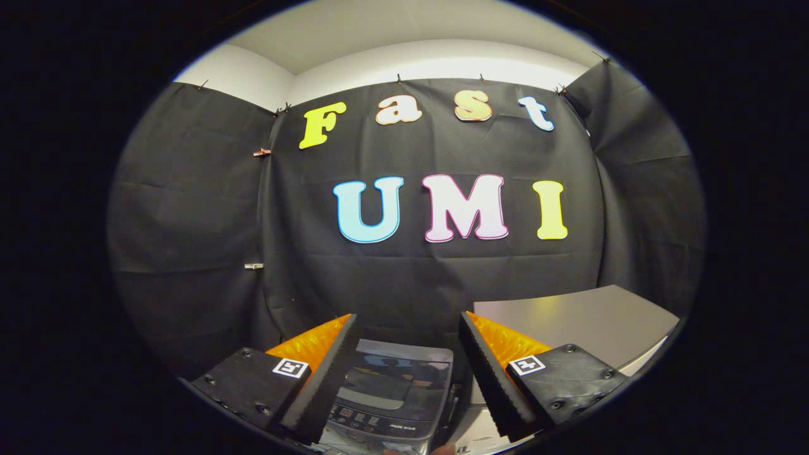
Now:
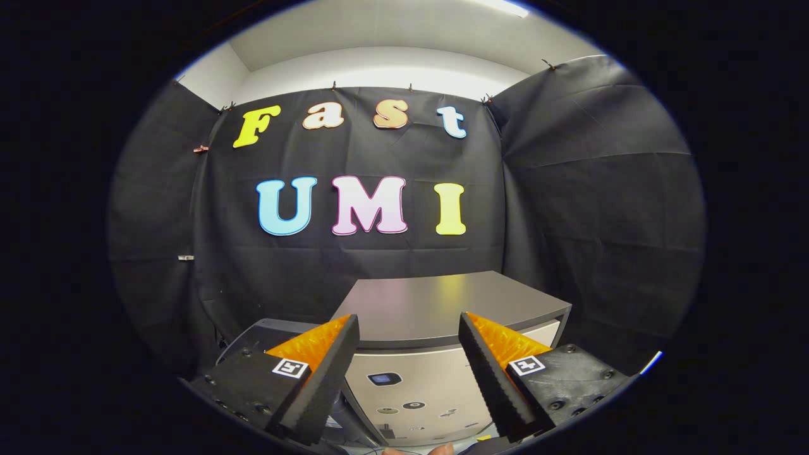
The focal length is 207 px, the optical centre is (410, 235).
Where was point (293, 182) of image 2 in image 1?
[376, 183]
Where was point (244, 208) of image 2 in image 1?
[321, 214]
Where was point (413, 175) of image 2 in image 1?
[510, 173]
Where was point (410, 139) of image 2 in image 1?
[499, 133]
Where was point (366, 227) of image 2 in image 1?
[464, 233]
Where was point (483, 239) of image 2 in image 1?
[583, 243]
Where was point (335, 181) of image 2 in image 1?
[425, 180]
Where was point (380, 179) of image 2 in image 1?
[476, 178]
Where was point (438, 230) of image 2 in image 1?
[540, 234]
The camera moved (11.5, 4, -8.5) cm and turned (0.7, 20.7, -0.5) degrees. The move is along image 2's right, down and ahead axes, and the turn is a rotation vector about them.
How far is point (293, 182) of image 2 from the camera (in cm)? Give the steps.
Match in image 1: (376, 183)
Lens distortion: too large to triangulate
Depth: about 84.9 cm
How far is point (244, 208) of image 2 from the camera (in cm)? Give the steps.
Match in image 1: (321, 214)
Lens distortion: too large to triangulate
Depth: about 77.5 cm
